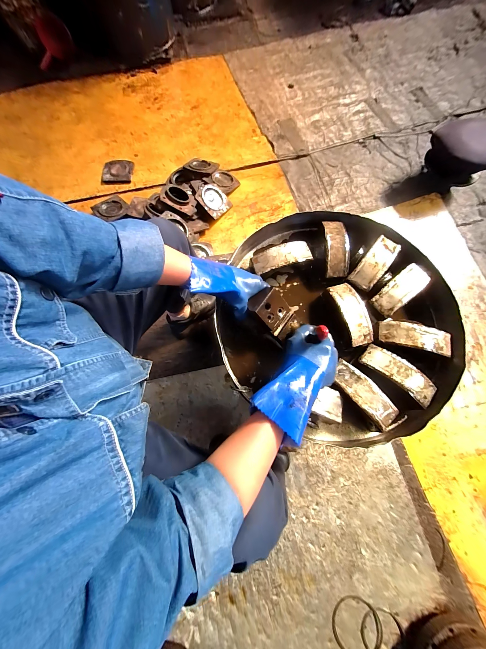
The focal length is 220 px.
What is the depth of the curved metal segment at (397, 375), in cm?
48.4
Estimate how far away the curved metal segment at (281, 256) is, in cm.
56.3
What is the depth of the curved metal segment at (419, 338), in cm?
51.3
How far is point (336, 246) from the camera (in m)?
0.570
